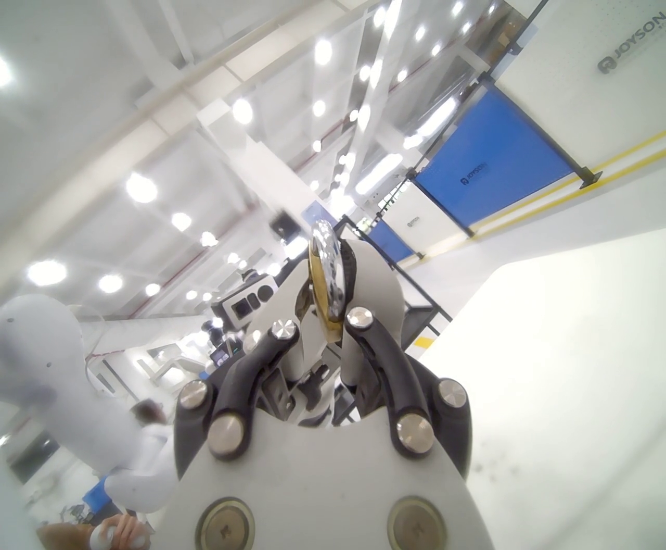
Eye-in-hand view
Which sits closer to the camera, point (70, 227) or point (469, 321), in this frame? Point (469, 321) is closest.
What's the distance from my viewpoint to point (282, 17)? Somewhere near 3.43 m.
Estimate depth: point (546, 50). Depth: 1.47 m.
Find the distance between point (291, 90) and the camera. Approximately 4.29 m.
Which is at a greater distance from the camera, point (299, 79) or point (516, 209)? I'd go with point (299, 79).
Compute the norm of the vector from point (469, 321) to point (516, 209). That's roughly 2.70 m.
